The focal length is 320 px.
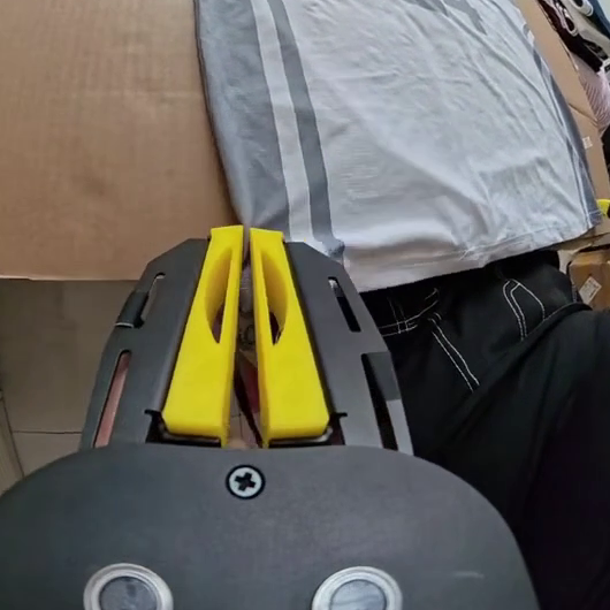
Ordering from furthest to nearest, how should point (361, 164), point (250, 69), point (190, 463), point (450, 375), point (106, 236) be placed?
point (450, 375) > point (361, 164) > point (250, 69) > point (106, 236) > point (190, 463)

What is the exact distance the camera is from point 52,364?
24.97 inches

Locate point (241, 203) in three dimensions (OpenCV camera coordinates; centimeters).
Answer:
(-3.6, -5.8, 17.5)

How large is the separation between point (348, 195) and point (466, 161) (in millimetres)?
146

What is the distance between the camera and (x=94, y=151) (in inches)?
5.49

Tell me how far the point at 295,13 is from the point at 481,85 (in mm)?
232

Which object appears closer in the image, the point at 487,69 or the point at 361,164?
the point at 361,164

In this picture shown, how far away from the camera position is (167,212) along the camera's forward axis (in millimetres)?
161

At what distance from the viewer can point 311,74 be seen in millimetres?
196

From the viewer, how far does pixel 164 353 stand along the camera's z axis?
74 millimetres

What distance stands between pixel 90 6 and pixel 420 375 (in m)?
0.396

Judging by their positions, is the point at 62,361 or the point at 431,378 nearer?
the point at 431,378

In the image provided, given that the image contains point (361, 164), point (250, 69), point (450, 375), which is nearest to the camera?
point (250, 69)

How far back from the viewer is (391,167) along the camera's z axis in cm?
22.5

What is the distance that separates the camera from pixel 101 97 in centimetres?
13.8

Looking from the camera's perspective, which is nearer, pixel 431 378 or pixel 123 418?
pixel 123 418

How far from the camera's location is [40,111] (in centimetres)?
12.1

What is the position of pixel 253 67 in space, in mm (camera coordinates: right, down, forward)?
(-29, -159, 178)

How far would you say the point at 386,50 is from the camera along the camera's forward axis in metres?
0.227

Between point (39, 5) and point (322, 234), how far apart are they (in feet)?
0.894

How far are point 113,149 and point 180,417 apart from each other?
158 mm

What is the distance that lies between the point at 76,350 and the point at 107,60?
73.1 centimetres

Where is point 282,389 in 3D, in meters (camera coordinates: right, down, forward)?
(-0.005, 0.020, 0.075)
